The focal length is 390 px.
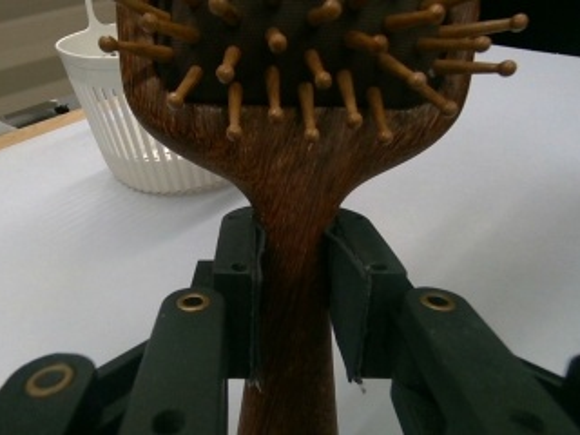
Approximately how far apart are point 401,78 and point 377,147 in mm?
14

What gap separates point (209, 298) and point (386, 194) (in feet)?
0.717

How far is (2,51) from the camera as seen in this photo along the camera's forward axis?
1.106m

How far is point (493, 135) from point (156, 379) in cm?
34.1

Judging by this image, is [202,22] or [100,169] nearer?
[202,22]

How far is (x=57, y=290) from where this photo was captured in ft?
0.693

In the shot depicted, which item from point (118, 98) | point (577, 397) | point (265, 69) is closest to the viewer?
point (577, 397)

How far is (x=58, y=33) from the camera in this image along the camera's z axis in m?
1.194

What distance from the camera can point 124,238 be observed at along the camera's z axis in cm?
24.6

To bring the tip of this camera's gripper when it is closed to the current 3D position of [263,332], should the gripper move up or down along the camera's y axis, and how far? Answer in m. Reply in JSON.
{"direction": "down", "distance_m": 0.019}

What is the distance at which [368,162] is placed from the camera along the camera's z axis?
8.7cm

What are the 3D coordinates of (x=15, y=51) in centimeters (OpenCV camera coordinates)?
(-84.5, -51.2, 112.9)

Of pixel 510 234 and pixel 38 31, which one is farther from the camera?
pixel 38 31

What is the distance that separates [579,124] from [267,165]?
1.152 feet

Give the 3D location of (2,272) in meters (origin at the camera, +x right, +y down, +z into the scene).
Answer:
(-0.176, 0.034, 0.224)

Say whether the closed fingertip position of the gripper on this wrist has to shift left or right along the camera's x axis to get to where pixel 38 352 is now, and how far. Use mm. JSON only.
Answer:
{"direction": "left", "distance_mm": 121}

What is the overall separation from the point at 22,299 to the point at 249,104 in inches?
7.94

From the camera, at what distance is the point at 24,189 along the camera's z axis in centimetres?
29.7

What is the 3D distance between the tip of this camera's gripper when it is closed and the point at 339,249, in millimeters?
31

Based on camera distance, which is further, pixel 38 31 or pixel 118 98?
pixel 38 31

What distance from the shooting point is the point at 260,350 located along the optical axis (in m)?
0.087

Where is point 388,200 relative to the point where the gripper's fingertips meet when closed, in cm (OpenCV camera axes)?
(6.6, -1.9, 15.2)

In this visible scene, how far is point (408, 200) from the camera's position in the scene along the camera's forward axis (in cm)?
26.5

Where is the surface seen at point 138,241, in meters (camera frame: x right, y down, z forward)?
(-0.096, 0.016, 0.242)

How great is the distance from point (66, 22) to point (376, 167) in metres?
1.465

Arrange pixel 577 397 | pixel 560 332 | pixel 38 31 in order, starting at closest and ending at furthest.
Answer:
1. pixel 577 397
2. pixel 560 332
3. pixel 38 31

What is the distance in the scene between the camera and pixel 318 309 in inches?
3.58
